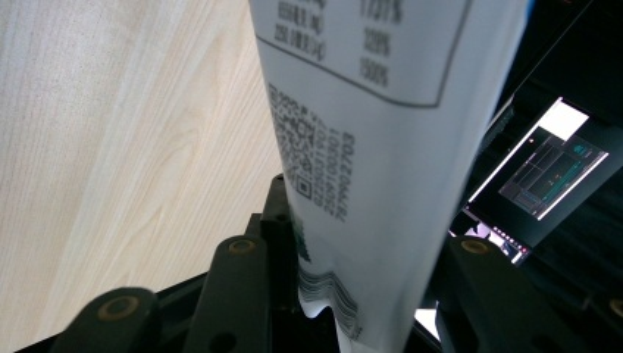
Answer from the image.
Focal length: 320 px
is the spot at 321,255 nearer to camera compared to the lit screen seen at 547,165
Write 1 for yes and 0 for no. 1
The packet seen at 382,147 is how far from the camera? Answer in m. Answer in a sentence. The camera is separated from the packet seen at 382,147 by 0.053 m.
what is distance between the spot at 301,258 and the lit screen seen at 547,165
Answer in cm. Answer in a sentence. A string stretched from the spot at 301,258 to the lit screen seen at 547,165 would measure 150.6 cm.
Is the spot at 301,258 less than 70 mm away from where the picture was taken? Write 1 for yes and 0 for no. 0
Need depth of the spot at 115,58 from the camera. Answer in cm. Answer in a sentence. The spot at 115,58 appears at a camera distance of 17.8 cm.
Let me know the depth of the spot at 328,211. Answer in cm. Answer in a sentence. Along the camera's viewing axis, the spot at 328,211 is 7.0 cm out.
